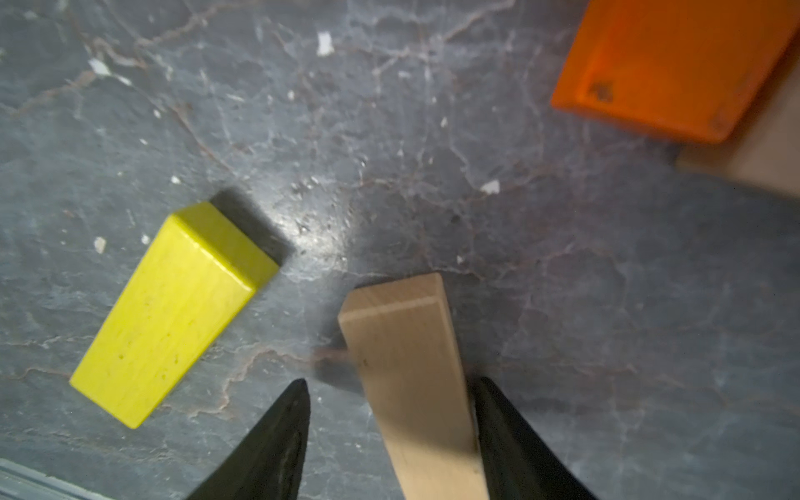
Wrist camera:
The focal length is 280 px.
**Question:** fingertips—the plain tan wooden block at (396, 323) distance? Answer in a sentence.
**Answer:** The distance separating the plain tan wooden block at (396, 323) from the fingertips is 4 cm.

